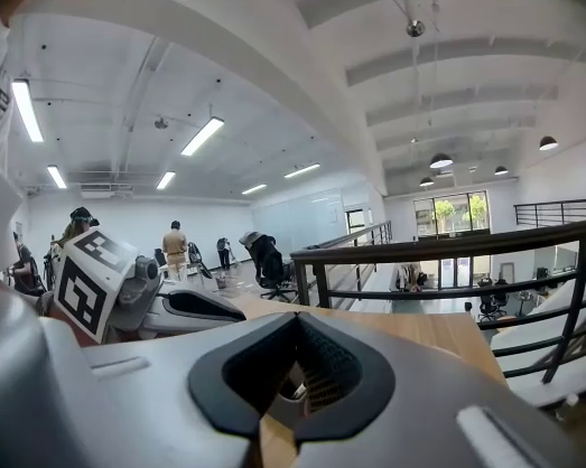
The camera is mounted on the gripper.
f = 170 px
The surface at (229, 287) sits 145.4 inches from the camera.
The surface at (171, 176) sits 131.0 inches from the camera.
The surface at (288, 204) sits 214.7 inches from the camera.
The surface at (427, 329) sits 16.3 inches from the camera.
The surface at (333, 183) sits 199.6 inches from the camera.
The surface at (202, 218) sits 212.5 inches from the camera.
